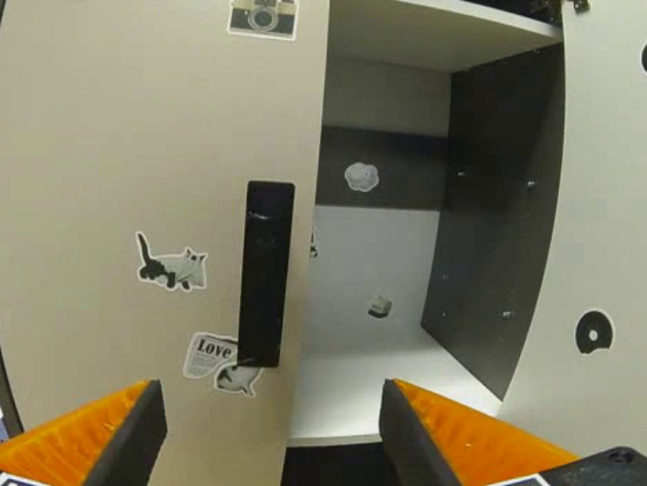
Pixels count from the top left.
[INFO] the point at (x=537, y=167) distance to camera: 16.5 inches.
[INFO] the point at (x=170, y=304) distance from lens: 12.1 inches.
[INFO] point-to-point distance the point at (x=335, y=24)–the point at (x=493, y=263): 13.9 inches.
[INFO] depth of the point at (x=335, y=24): 15.4 inches.
